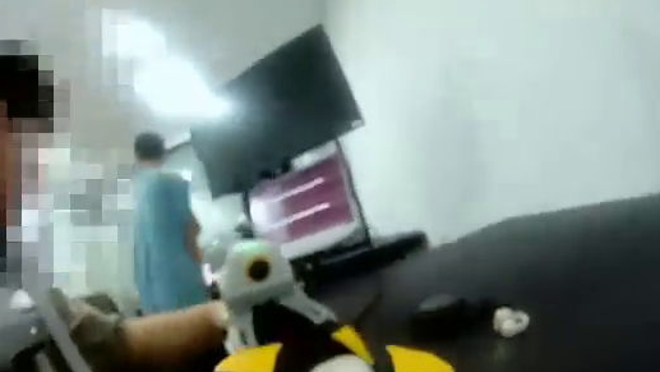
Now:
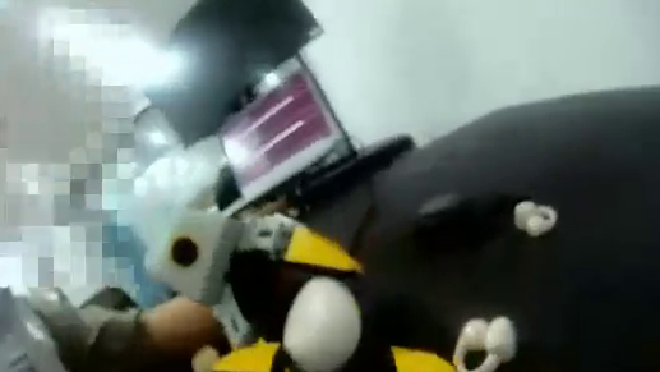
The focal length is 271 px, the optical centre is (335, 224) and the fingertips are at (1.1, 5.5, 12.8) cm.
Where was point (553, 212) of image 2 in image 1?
[526, 318]
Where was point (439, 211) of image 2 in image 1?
[435, 308]
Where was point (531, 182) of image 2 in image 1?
[518, 292]
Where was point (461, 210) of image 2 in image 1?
[452, 309]
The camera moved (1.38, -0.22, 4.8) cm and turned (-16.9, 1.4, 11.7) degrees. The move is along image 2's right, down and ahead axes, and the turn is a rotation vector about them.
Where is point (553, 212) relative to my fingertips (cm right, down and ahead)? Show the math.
In image 1: (526, 318)
Lens distortion: noticeable, but triangulation still works here
With the camera's turn undone = (526, 318) rotated by (16.9, -1.4, -11.7) degrees = (516, 197)
Disparity in x = 516 - 553 = -37 px
Pixels from centre = 516 - 335 = 181 px
Depth = (focal length × move right - pixels from centre × move ahead) / disparity = (271 × 1.38 - 181 × 4.8) / (-37) = (373.98 - 868.8) / (-37) = -494.82 / (-37) = 13.4 cm
Right of the camera ≈ 14.2 cm
Down from the camera ≈ -0.7 cm
Offset = (right, down, depth) - fingertips = (14.2, -0.7, 13.4) - (1.1, 5.5, 12.8) = (13.1, -6.2, 0.6) cm
Between the fingers? no
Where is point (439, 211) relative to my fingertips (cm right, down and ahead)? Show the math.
In image 1: (435, 308)
Lens distortion: small
With the camera's turn undone = (435, 308) rotated by (16.9, -1.4, -11.7) degrees = (431, 206)
Disparity in x = 431 - 439 = -8 px, too small to triangulate
Depth by eye ≈ 20.9 cm
Right of the camera ≈ 8.5 cm
Down from the camera ≈ -1.0 cm
Offset = (right, down, depth) - fingertips = (8.5, -1.0, 20.9) - (1.1, 5.5, 12.8) = (7.4, -6.5, 8.1) cm
Between the fingers? no
